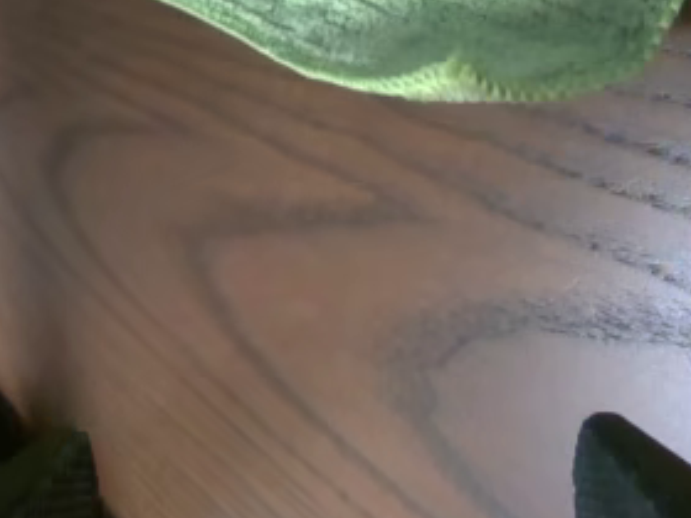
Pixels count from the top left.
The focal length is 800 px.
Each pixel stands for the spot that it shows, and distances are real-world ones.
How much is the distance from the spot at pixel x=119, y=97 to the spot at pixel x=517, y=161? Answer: I get 16.7 cm.
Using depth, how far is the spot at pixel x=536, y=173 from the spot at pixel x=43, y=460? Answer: Straight line: 10.4 cm.
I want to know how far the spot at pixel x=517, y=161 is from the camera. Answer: 15.6 cm or so.
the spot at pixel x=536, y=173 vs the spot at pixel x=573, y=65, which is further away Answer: I think the spot at pixel x=536, y=173.
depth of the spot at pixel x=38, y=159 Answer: The depth is 34.2 cm.
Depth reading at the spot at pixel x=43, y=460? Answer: It's 8.4 cm away.
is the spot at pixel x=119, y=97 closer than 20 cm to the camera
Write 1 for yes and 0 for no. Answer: 0
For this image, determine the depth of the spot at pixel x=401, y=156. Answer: Close to 17.9 cm.
